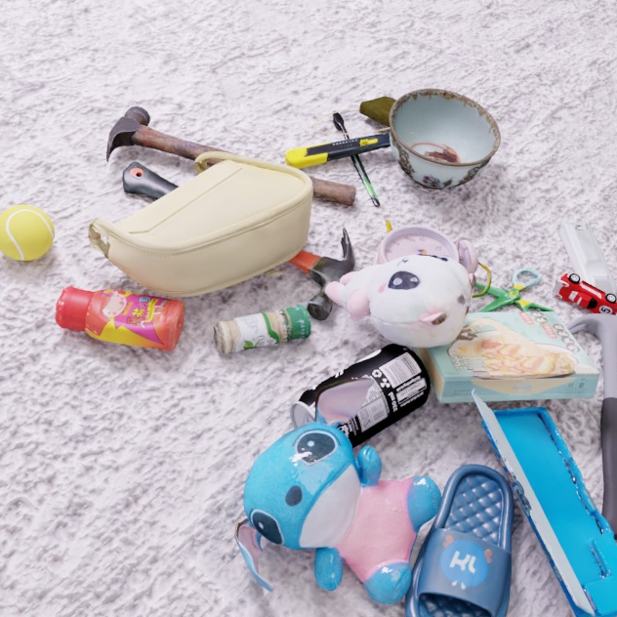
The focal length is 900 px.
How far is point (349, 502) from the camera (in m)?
0.844
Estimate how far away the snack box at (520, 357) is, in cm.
107.4
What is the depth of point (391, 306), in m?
0.982
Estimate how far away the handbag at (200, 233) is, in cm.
107.3
